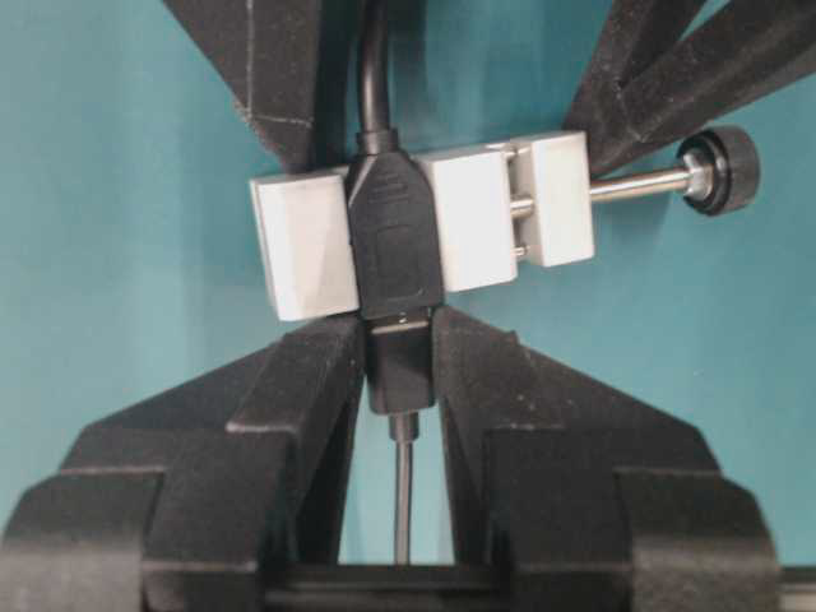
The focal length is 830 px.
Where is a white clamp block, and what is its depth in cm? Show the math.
Location: (551, 165)
Edges: (546, 135), (559, 264)
Size in pixels = √((559 − 546)² + (264 − 135)²) = 130 px
Real size ≈ 2.4 cm
Depth = focal length × real size ÷ size in pixels = 830 × 2.4 ÷ 130 = 15.3 cm
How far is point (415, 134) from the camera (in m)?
0.169
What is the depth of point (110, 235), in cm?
16.3
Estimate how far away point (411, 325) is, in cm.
15.0
